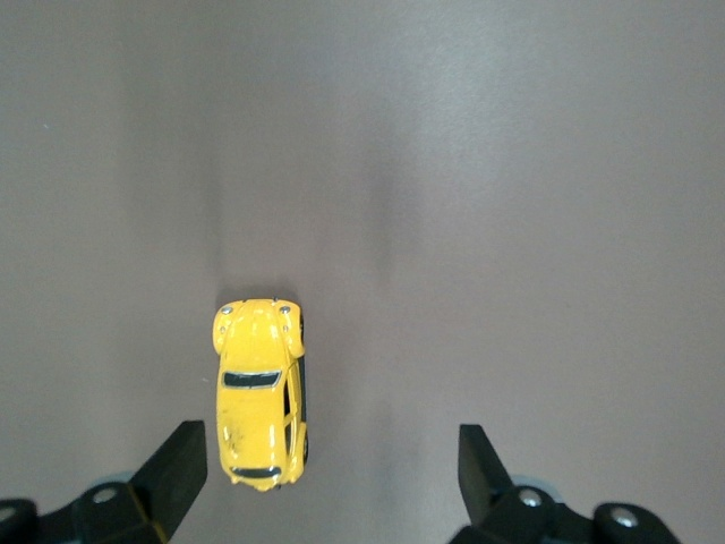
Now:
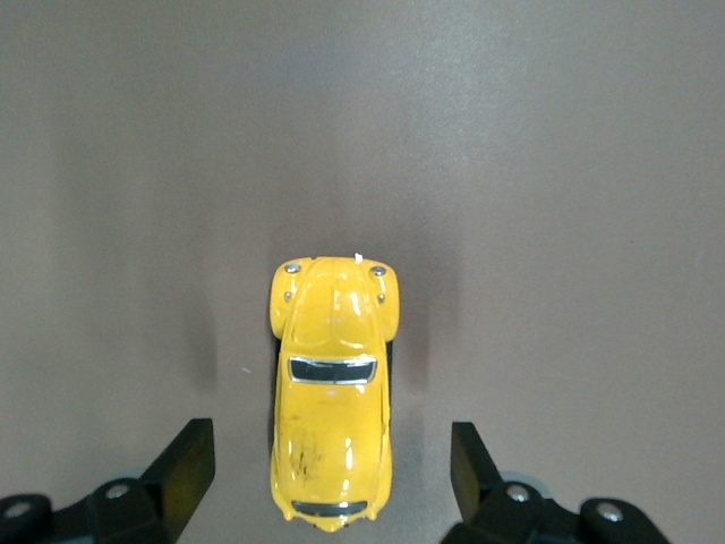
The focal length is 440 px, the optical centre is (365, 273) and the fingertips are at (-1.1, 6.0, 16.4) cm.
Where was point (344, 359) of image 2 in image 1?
[259, 371]
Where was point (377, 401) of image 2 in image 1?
[280, 399]
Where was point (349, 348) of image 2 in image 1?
[262, 364]
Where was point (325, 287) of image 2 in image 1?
[247, 322]
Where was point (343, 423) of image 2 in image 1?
[256, 413]
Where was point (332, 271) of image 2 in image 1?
[252, 311]
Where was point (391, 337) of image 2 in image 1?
[299, 353]
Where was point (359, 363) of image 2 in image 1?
[269, 373]
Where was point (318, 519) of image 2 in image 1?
[252, 481]
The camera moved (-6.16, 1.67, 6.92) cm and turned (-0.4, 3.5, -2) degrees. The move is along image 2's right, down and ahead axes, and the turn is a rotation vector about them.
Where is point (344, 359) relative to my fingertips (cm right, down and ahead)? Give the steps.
In image 1: (259, 371)
Lens distortion: small
Without the rotation = (259, 371) rotated by (0.4, -3.5, 2) degrees = (227, 365)
Shift in x = 227 − 344 = -117 px
Pixels from centre = 227 − 365 = -138 px
Depth = (focal length × move right − pixels from centre × move ahead) / shift = (440 × (-6.16) − (-138) × 6.92) / (-117) = (-2710.4 − (-954.96)) / (-117) = -1755.44 / (-117) = 15.0 cm
Right of the camera = (x − centre x) × depth / focal length = (344 − 365) × 15.0 / 440 = -0.7 cm
Down from the camera = (y − centre y) × depth / focal length = (359 − 273) × 15.0 / 440 = 2.9 cm
Offset = (right, down, depth) − fingertips = (-0.7, 2.9, 15.0) − (-1.1, 6.0, 16.4) = (0.4, -3.1, -1.4) cm
Is that point where the fingertips would close? no
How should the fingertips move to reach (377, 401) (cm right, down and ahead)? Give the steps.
In image 1: (280, 399)
Lens distortion: small
Without the rotation = (280, 399) rotated by (0.4, -3.5, 2) degrees = (248, 394)
Shift in x = 248 − 377 = -129 px
Pixels from centre = 248 − 365 = -117 px
Depth = (focal length × move right − pixels from centre × move ahead) / shift = (440 × (-6.16) − (-117) × 6.92) / (-129) = (-2710.4 − (-809.64)) / (-129) = -1900.76 / (-129) = 14.7 cm
Right of the camera = (x − centre x) × depth / focal length = (377 − 365) × 14.7 / 440 = 0.4 cm
Down from the camera = (y − centre y) × depth / focal length = (401 − 273) × 14.7 / 440 = 4.3 cm
Offset = (right, down, depth) − fingertips = (0.4, 4.3, 14.7) − (-1.1, 6.0, 16.4) = (1.5, -1.7, -1.7) cm
Is that point where the fingertips would close? no
